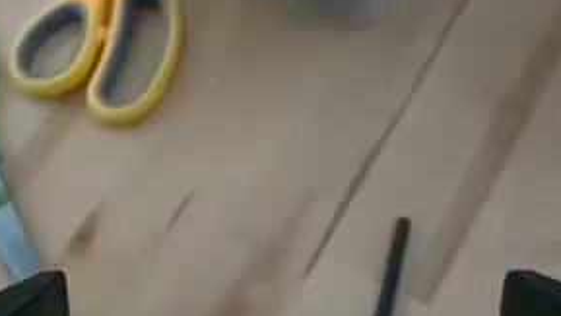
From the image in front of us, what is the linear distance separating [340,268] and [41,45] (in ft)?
0.557

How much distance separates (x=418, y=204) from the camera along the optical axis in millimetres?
252

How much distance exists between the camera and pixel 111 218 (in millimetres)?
254

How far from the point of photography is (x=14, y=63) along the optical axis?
0.274 metres

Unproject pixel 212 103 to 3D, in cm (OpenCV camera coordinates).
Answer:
(-3.0, -2.3, 27.3)

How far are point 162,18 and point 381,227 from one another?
13.7 cm

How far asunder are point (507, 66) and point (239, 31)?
11.6cm

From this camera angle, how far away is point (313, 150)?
26.3 cm

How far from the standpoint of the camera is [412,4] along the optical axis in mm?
289

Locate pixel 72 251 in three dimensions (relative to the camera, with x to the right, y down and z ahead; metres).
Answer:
(-0.085, 0.038, 0.249)

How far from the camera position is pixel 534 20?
283mm

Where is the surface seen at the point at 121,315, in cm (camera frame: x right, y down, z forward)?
(-6.2, 6.1, 23.8)

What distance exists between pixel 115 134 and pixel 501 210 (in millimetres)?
161

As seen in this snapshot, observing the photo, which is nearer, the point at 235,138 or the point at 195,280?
the point at 195,280

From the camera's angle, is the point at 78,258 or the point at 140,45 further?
the point at 140,45

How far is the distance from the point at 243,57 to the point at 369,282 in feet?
0.370

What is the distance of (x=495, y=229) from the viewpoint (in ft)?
0.809

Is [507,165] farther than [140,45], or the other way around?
[140,45]

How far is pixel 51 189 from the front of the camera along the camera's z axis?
0.260 metres

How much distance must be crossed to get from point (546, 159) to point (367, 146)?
0.070 m

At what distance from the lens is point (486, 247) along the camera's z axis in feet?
0.800
